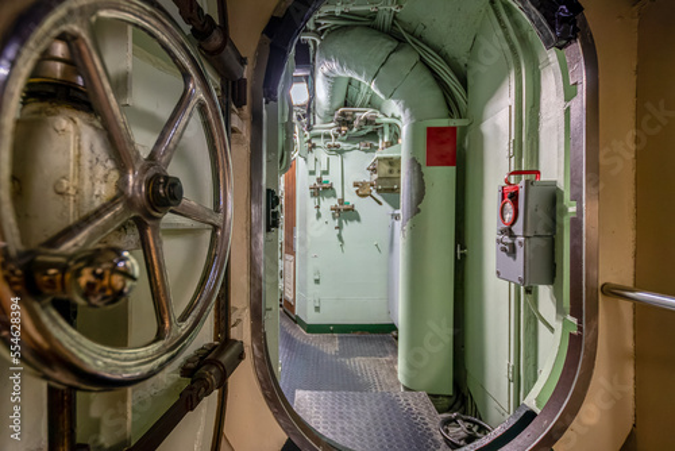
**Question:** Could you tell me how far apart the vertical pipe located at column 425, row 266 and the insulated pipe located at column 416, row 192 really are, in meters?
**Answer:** 0.33 meters or so.

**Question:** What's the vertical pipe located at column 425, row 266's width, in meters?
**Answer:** That'd be about 0.23 meters.

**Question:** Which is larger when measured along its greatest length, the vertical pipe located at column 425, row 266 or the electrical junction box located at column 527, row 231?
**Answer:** The vertical pipe is bigger in reality.

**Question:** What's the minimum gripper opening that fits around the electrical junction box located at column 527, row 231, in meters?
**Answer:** I'd put it at 0.18 meters.

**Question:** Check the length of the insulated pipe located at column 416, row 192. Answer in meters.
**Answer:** Roughly 1.67 meters at its longest.

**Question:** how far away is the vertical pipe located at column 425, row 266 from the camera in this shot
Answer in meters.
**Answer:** Looks like 1.45 meters.

